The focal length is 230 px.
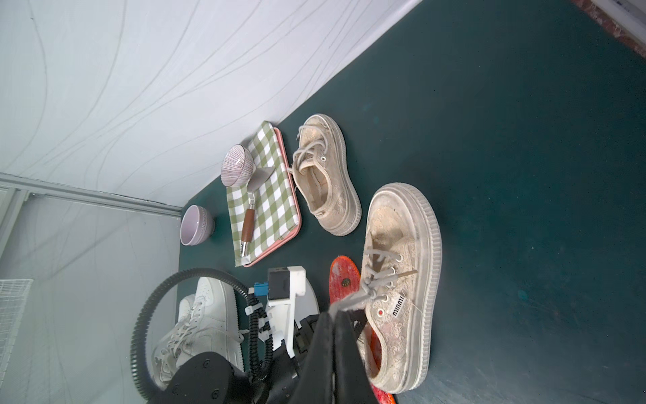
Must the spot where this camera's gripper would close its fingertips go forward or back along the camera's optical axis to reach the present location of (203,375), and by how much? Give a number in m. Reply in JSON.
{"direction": "forward", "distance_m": 0.121}

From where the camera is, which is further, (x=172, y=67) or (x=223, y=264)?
(x=223, y=264)

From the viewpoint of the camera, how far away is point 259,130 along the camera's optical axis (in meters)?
0.630

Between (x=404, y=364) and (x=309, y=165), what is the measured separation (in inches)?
11.68

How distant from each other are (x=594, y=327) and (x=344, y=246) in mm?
307

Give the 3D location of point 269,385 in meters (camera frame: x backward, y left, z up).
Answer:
(-0.262, 0.066, -0.202)

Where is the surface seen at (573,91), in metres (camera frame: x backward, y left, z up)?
(-0.280, -0.307, 0.125)

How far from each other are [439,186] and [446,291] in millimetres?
141

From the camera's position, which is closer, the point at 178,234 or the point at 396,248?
the point at 396,248

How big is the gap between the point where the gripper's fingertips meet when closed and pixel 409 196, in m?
0.228

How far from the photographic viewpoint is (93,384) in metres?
0.581

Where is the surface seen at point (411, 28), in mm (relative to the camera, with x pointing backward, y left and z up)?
(-440, -165, 309)

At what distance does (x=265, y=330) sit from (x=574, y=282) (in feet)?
1.145

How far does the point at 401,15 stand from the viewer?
0.457 metres

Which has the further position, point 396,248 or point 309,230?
point 309,230

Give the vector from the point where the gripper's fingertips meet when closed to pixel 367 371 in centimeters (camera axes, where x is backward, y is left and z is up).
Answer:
(-20.9, -5.5, -16.6)

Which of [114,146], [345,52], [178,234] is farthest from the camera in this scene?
[178,234]

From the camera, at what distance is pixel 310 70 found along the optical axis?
52.4 cm

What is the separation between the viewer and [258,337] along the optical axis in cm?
27.6

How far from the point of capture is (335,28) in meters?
0.457

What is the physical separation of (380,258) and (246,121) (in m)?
0.491

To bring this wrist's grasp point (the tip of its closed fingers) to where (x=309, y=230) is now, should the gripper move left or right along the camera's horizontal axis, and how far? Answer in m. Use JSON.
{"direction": "left", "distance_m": 0.035}

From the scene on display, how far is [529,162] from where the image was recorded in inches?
11.38

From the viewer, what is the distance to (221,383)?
0.213 m

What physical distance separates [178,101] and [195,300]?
43.3 cm

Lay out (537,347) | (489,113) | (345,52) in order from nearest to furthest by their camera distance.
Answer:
(537,347) < (489,113) < (345,52)

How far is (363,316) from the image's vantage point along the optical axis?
0.318 m
